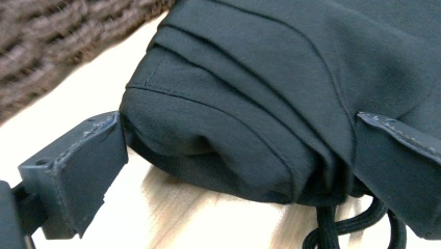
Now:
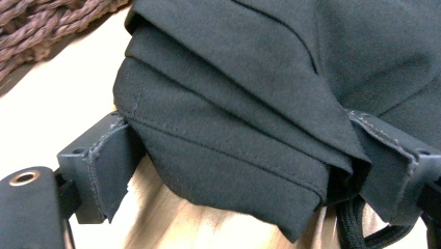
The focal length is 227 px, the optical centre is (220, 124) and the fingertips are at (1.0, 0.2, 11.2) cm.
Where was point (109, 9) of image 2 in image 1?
[144, 18]
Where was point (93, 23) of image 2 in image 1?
[130, 30]
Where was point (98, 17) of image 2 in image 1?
[134, 24]
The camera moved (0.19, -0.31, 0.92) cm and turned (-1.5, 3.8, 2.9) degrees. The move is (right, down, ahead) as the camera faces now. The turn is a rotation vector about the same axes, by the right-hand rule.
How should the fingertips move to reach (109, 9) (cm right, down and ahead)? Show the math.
In image 1: (144, 18)
Lens distortion: small
With the camera's turn undone = (144, 18) rotated by (1.5, -3.8, -2.9) degrees = (120, 12)
Parallax in x = 120 - 109 = 11 px
Pixels from centre = 120 - 220 = -100 px
Depth = (focal length * move right - pixels from centre * move ahead) / parallax = (227 * 0.19 - (-100) * 0.92) / 11 = (43.13 - (-92)) / 11 = 135.13 / 11 = 12.3 cm
Right of the camera = (x - centre x) * depth / focal length = (109 - 220) * 12.3 / 227 = -6.0 cm
Down from the camera = (y - centre y) * depth / focal length = (9 - 124) * 12.3 / 227 = -6.2 cm
From the fingertips = (right, down, depth) - fingertips = (-6.0, -6.2, 12.3) - (1.0, 0.2, 11.2) = (-7.0, -6.4, 1.1) cm
Between the fingers? no
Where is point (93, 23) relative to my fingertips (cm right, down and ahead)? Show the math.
In image 1: (130, 30)
Lens distortion: small
With the camera's turn undone = (130, 30) rotated by (1.5, -3.8, -2.9) degrees = (106, 25)
Parallax in x = 106 - 93 = 13 px
Pixels from centre = 106 - 220 = -114 px
Depth = (focal length * move right - pixels from centre * move ahead) / parallax = (227 * 0.19 - (-114) * 0.92) / 13 = (43.13 - (-104.88)) / 13 = 148.01 / 13 = 11.4 cm
Right of the camera ~ -6.5 cm
Down from the camera ~ -5.2 cm
From the fingertips = (right, down, depth) - fingertips = (-6.5, -5.2, 11.4) - (1.0, 0.2, 11.2) = (-7.5, -5.4, 0.2) cm
Between the fingers? no
